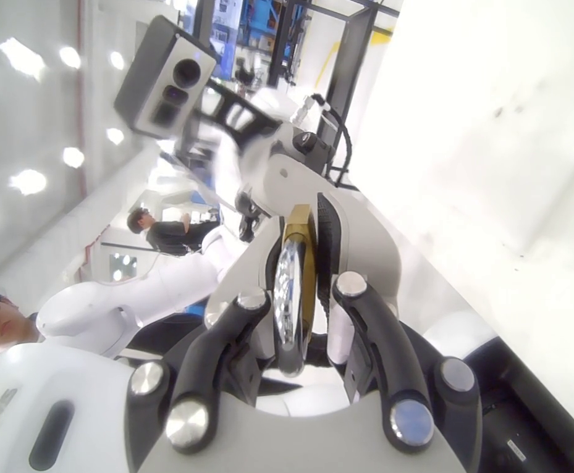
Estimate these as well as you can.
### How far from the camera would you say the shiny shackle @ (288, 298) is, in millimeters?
About 83 mm.

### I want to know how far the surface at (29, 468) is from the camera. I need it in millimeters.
About 264 mm.

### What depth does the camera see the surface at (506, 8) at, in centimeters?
About 29.1 cm.

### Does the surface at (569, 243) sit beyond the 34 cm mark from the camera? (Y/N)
N.

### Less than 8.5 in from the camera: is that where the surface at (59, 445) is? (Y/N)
N.

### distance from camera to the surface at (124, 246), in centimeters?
About 518.0 cm.

